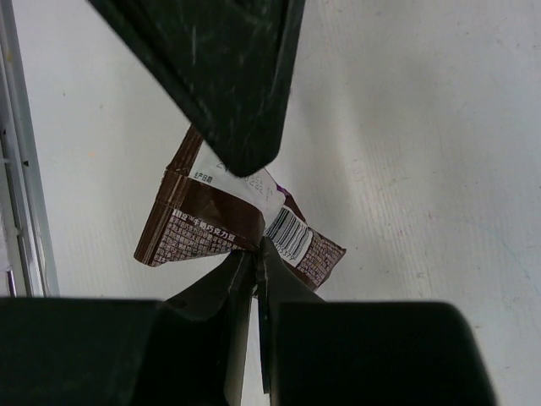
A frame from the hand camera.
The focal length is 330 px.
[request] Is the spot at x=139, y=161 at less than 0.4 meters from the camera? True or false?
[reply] true
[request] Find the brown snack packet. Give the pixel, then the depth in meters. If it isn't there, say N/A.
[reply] x=199, y=227, 0.12 meters
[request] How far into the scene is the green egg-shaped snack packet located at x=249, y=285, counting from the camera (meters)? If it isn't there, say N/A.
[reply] N/A
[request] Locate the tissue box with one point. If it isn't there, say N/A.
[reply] N/A
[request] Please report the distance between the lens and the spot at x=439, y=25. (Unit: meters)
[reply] 0.22 meters
